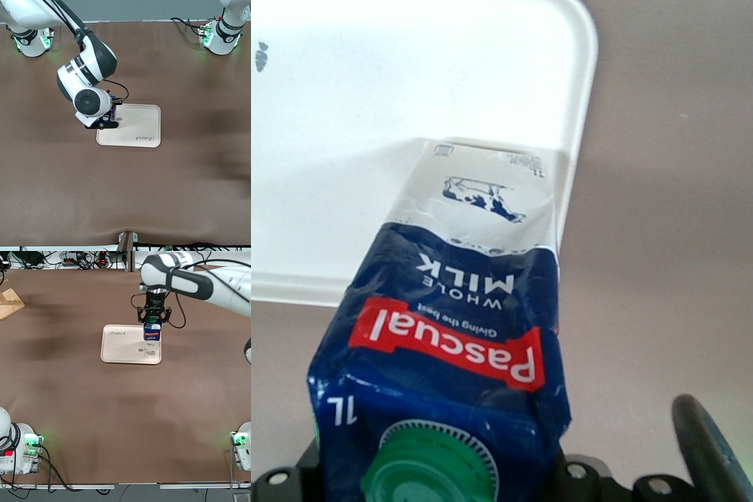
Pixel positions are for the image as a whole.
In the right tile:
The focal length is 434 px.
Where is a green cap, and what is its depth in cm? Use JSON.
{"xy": [431, 487], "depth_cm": 10.4}
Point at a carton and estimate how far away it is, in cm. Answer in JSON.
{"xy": [443, 334], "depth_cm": 12.7}
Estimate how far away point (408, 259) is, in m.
0.154
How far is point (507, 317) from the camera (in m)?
0.141
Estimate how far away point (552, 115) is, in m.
0.262
